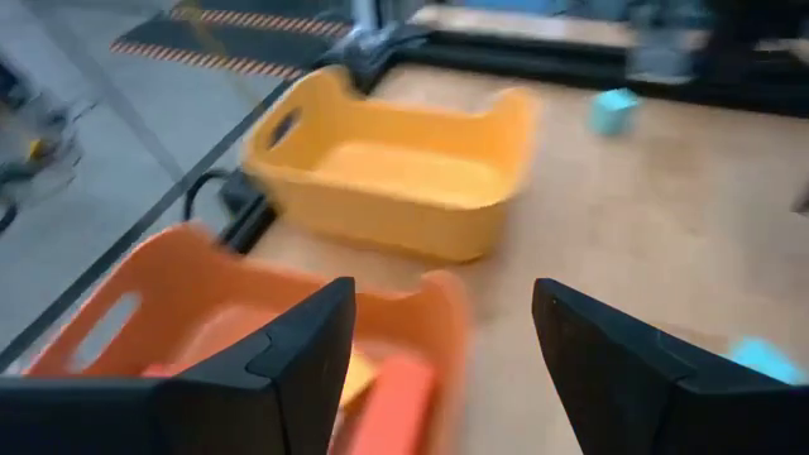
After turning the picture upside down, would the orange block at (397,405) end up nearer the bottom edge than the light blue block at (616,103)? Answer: no
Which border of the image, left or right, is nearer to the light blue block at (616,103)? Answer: right
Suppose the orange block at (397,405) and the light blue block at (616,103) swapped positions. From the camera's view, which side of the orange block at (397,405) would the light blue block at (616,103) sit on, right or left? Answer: left
